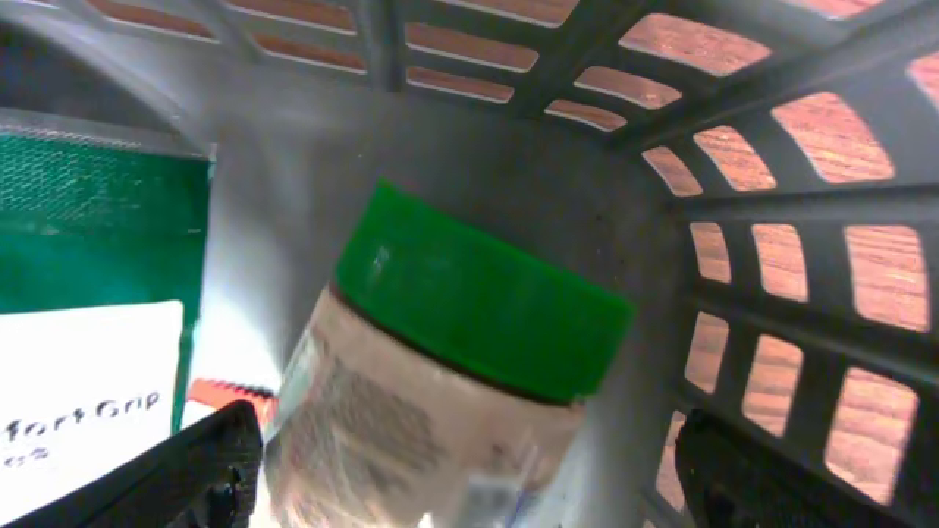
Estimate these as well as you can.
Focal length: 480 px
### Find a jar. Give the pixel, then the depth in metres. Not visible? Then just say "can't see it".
426,426, 0.086m

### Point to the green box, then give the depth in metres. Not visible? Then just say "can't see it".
96,233, 0.117m

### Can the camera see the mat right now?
no

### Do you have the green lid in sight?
yes

